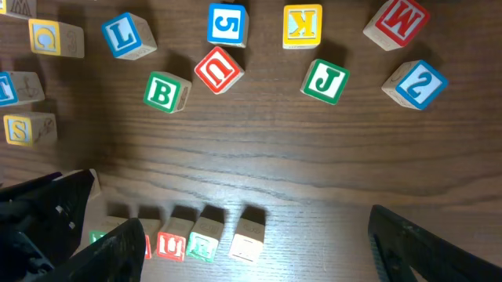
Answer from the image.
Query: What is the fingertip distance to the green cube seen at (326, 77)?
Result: 156 millimetres.
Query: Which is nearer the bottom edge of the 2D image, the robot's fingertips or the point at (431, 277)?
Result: The point at (431, 277).
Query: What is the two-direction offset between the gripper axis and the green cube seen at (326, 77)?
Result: Right 63 millimetres, up 31 millimetres.
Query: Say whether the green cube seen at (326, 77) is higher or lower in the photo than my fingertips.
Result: Higher.
